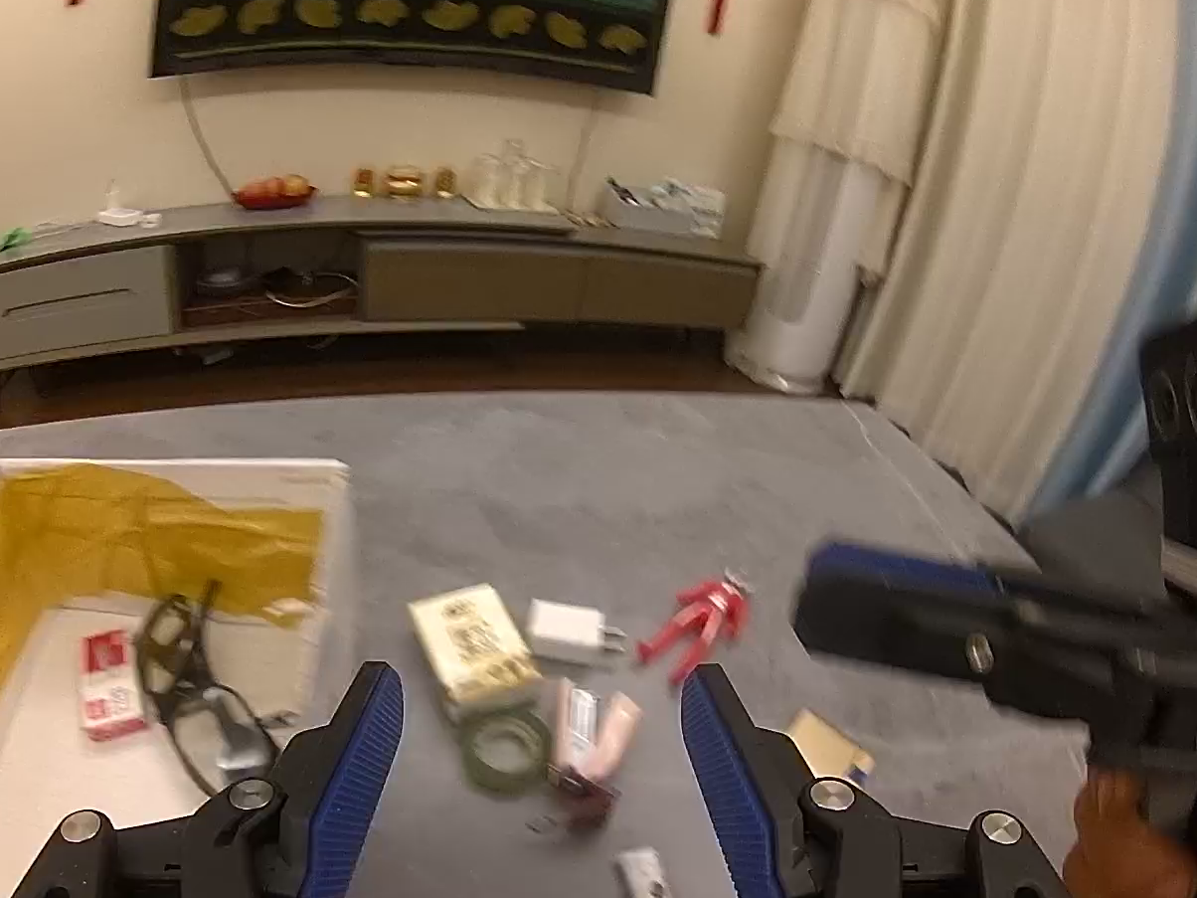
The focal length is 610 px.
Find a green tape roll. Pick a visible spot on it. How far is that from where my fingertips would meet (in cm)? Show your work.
Where the fingertips would meet: pixel (538, 674), depth ~ 13.1 cm
Green tape roll: pixel (504, 751), depth ~ 31.1 cm
Ahead = object depth - fingertip depth = 31.1 - 13.1 = 18.0 cm
Right of the fingertips ~ -1.9 cm
Down from the fingertips ~ 9.2 cm
Distance = sqrt(ahead**2 + right**2 + down**2) = sqrt(18.0**2 + (-1.9)**2 + 9.2**2) = 20.3 cm
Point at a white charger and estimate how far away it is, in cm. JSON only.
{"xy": [571, 633], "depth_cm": 36.0}
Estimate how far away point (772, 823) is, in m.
0.075
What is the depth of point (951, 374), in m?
1.618
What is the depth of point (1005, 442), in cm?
143.5
